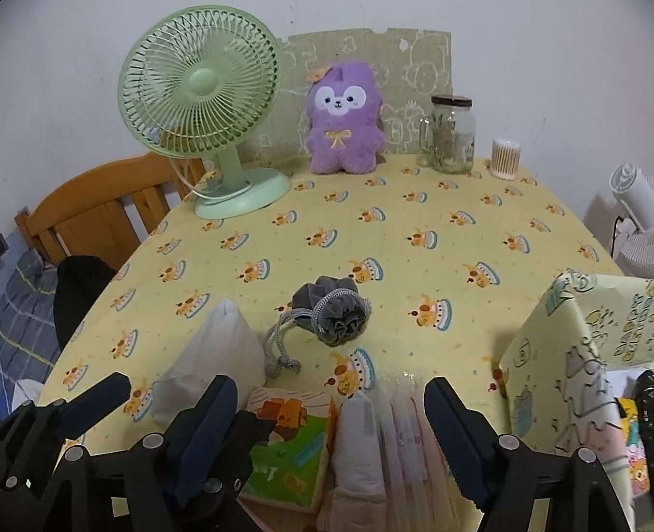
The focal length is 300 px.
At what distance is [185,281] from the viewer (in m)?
0.32

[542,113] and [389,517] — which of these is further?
[542,113]

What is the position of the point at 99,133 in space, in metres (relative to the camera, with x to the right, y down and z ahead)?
(-0.595, -0.376, 0.561)

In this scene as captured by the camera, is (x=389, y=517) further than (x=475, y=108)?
No

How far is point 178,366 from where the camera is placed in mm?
136

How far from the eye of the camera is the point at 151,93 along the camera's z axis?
0.27 meters

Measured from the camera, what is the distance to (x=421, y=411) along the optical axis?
15.3 centimetres

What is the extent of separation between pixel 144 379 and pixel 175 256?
0.20 meters

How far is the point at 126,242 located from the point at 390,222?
79.4cm

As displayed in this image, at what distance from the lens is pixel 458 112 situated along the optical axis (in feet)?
1.37

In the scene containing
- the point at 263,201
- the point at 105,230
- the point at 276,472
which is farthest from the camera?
the point at 105,230

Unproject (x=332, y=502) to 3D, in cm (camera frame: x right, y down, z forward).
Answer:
(0.3, 12.0, 11.8)

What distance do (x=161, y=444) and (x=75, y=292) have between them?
31.47 inches

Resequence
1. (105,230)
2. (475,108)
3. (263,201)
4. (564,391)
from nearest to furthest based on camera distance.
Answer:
(564,391)
(263,201)
(475,108)
(105,230)

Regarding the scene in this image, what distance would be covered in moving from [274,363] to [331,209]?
0.25 m

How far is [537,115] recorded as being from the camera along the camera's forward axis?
47.2 centimetres

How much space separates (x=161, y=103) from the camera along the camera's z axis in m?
0.28

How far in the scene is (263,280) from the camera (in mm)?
300

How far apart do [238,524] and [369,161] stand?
0.52 m

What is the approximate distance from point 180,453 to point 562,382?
5.82 inches

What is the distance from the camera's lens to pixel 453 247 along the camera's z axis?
1.005ft

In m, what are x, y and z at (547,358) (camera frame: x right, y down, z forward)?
(0.109, 0.042, 0.111)

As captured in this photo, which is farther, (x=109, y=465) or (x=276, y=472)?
(x=276, y=472)
